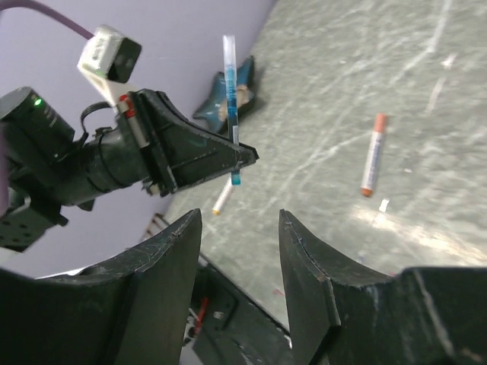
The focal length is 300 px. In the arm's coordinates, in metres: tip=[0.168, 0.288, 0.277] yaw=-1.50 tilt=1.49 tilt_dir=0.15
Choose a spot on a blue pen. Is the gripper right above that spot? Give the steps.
Blue pen: pixel (230, 114)
Spot straight below the gripper: (422, 299)
Offset right in the image ≈ -0.055 m
Offset up in the image ≈ 0.139 m
Image right, in the arm's axes = (cos(yaw), sin(yaw)) = (cos(-1.50), sin(-1.50)) = (0.071, -0.997)
Image up, in the arm's axes = (-sin(yaw), cos(yaw)) = (0.997, 0.071)
Move = offset right × image right + offset up × image up = -0.055 × (0.071, -0.997) + 0.139 × (0.997, 0.071) = (0.135, 0.065) m
Target = tip + move = (0.168, 0.288) + (0.135, 0.065) = (0.303, 0.353) m
Length of the move = √(0.135² + 0.065²) = 0.150 m
Lined up (within 0.02 m)? 0.150 ≥ 0.02, so no
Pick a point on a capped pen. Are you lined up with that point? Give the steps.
Capped pen: pixel (373, 156)
Spot straight below the gripper: (422, 299)
Offset right in the image ≈ -0.007 m
Offset up in the image ≈ 0.187 m
Image right, in the arm's axes = (cos(yaw), sin(yaw)) = (cos(-1.50), sin(-1.50)) = (0.071, -0.997)
Image up, in the arm's axes = (-sin(yaw), cos(yaw)) = (0.997, 0.071)
Move = offset right × image right + offset up × image up = -0.007 × (0.071, -0.997) + 0.187 × (0.997, 0.071) = (0.186, 0.020) m
Target = tip + move = (0.168, 0.288) + (0.186, 0.020) = (0.354, 0.308) m
Length of the move = √(0.186² + 0.020²) = 0.187 m
Lined up (within 0.02 m)? 0.187 ≥ 0.02, so no
